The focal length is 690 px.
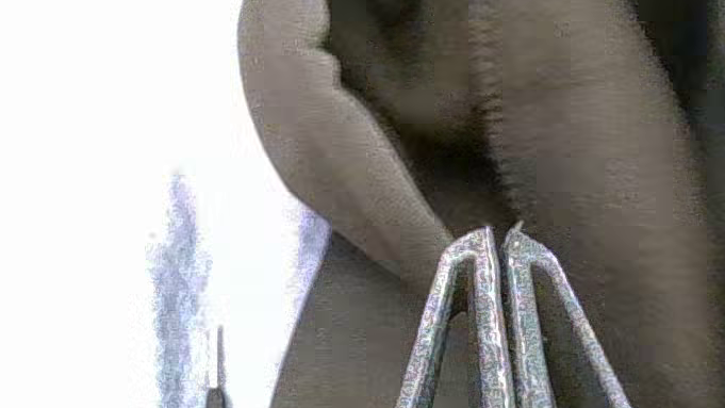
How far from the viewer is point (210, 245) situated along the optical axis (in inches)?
8.34

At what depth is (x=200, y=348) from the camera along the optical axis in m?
0.199

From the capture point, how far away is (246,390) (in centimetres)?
19.4

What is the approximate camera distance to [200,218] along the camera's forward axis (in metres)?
0.215

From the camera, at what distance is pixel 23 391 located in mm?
187

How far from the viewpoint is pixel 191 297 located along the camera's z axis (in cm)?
20.5

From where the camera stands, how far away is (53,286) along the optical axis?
0.651 ft
